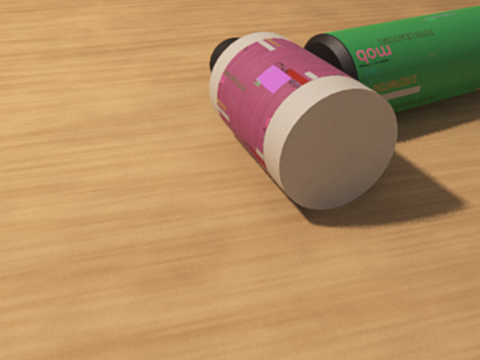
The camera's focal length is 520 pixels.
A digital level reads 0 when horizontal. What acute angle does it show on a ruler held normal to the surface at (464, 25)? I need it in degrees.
59°.
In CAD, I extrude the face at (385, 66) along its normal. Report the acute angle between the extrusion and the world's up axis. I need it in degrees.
61°.
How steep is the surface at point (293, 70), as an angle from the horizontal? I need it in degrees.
17°.
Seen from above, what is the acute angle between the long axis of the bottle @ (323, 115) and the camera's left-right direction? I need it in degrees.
68°.
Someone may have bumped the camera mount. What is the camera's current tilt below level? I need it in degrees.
33°.
